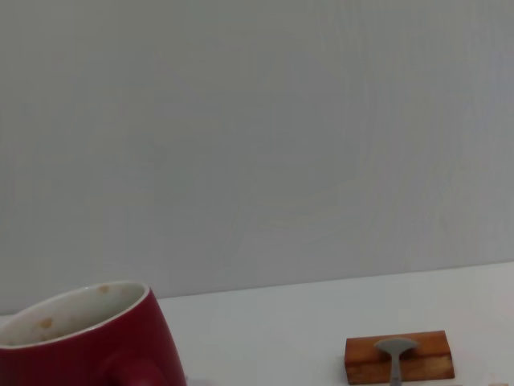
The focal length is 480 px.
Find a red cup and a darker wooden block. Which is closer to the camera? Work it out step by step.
Red cup: at (100, 334), depth ~ 22.6 cm
Darker wooden block: at (427, 362), depth ~ 29.3 cm
Depths: 22.6 < 29.3
Closer to the camera: red cup
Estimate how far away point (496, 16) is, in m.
0.397
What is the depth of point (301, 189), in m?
0.456
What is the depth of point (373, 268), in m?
0.467
